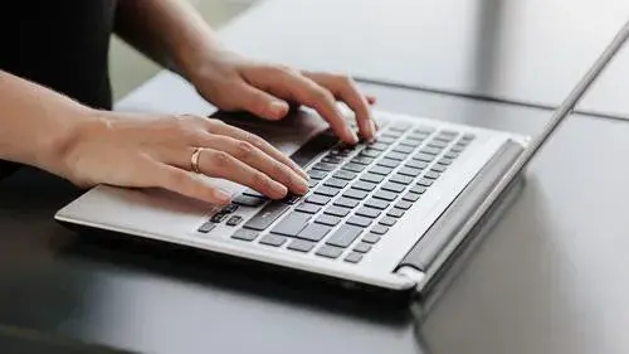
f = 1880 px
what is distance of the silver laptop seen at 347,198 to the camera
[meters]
1.28 m
